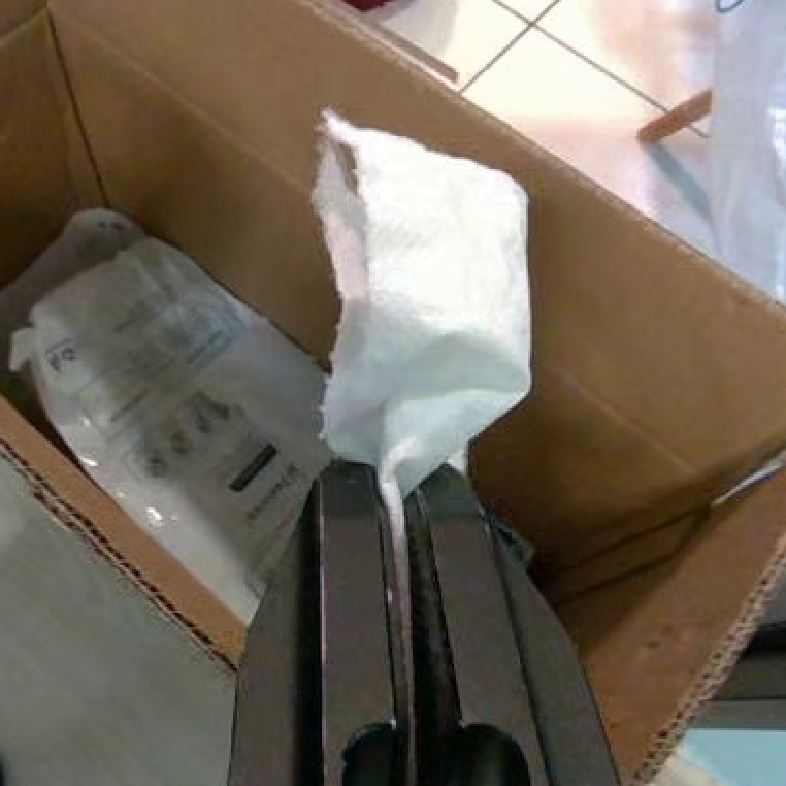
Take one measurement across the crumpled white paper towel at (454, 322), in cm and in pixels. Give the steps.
True span ≈ 2.3 cm
Edge pixels: (337, 326), (531, 320)
Span in pixels = √((531 − 337)² + (326 − 320)²) = 194 px
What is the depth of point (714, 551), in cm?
29.4
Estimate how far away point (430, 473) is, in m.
0.097
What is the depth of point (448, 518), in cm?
8.8
